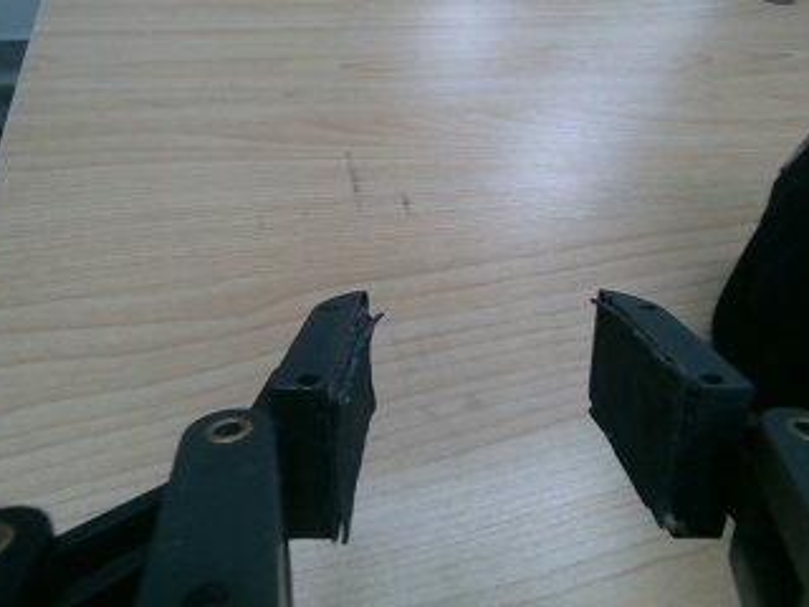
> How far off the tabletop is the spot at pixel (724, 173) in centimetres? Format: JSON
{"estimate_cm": 0.0}
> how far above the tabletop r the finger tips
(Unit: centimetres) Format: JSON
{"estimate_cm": 7.2}
